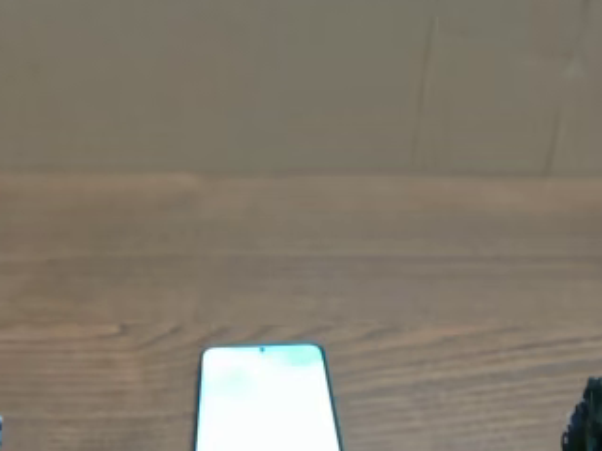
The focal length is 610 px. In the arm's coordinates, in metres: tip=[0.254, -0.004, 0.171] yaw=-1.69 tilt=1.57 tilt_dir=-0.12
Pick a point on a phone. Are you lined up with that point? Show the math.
Phone: pixel (271, 440)
Where the gripper would land, going straight down: below the image
Error right in the image: about 0.000 m
Error up in the image: about 0.157 m
Image right, in the arm's axes = (cos(yaw), sin(yaw)) = (cos(-1.69), sin(-1.69)) = (-0.119, -0.993)
Image up, in the arm's axes = (-sin(yaw), cos(yaw)) = (0.993, -0.119)
Move = error right * image right + error up * image up = 0.000 * (-0.119, -0.993) + 0.157 * (0.993, -0.119) = (0.156, -0.019) m
Target = tip + move = (0.254, -0.004) + (0.156, -0.019) = (0.410, -0.023) m
Length of the move = sqrt(0.156^2 + (-0.019)^2) = 0.157 m
Lined up (within 0.02 m)? 0.157 >= 0.02, so no
